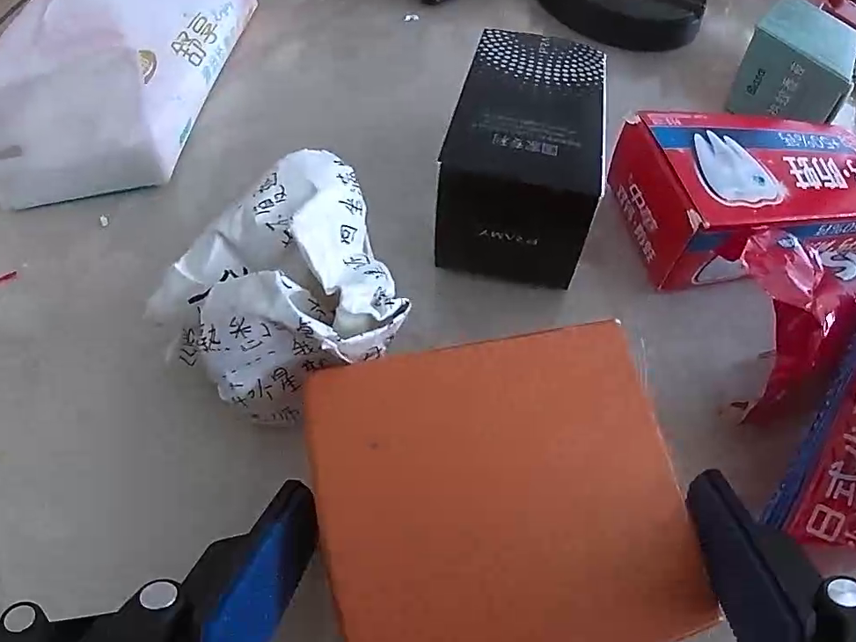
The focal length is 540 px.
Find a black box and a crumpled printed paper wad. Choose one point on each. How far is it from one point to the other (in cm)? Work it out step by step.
Black box: pixel (527, 164), depth ≈ 12.3 cm
Crumpled printed paper wad: pixel (281, 296), depth ≈ 9.6 cm
Difference in the image plane ≈ 5.8 cm
Depth difference = 12.3 - 9.6 = 2.7 cm
Total distance = sqrt(difference in the image plane^2 + depth difference^2) = sqrt(5.8^2 + 2.7^2) = 6.4 cm
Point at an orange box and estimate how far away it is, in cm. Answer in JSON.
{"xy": [501, 516], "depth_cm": 9.5}
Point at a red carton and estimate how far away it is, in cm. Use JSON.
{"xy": [756, 191], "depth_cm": 13.7}
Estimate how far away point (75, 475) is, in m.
0.111
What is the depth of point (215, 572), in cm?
7.6
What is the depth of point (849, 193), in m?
0.145
